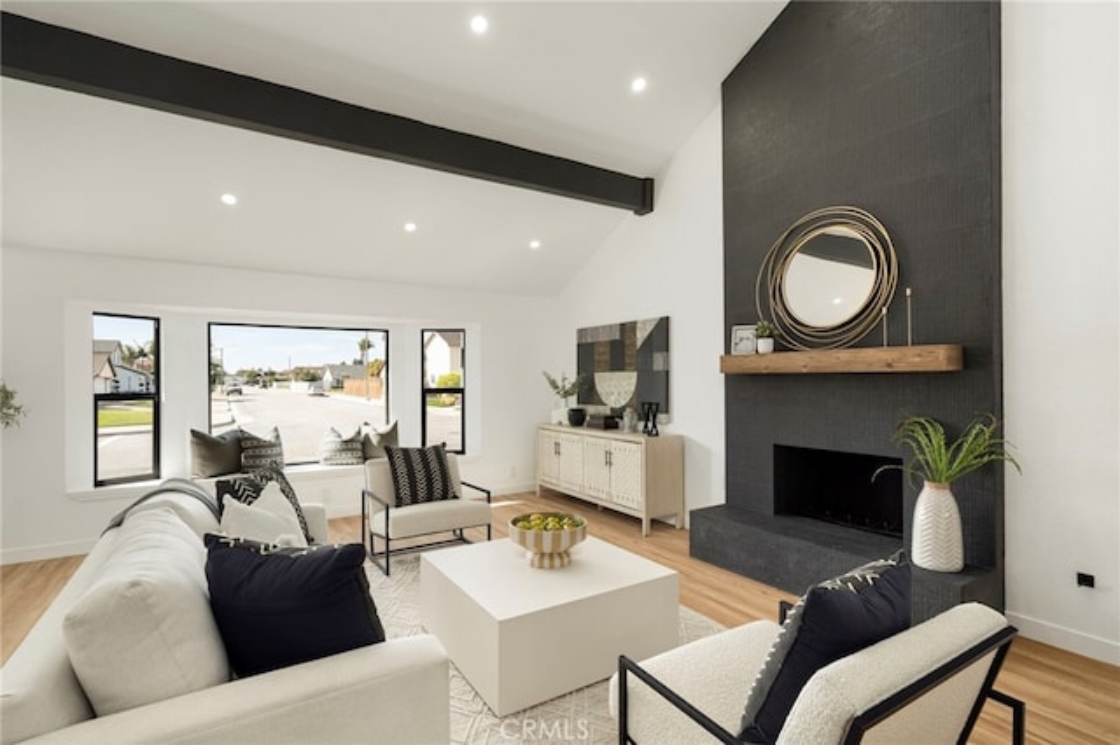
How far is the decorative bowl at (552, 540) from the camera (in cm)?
262.9
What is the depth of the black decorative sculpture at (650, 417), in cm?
516.0
